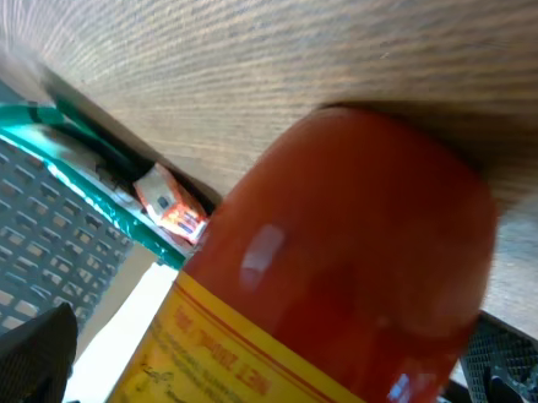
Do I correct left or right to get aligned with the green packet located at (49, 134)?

Left!

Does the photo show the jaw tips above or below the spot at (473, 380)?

In the photo, the jaw tips are above the spot at (473, 380).

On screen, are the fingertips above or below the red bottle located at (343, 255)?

The fingertips appear below the red bottle located at (343, 255) in the picture.

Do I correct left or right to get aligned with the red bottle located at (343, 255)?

Right!

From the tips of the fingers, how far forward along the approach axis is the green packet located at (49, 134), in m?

0.206 m or so.

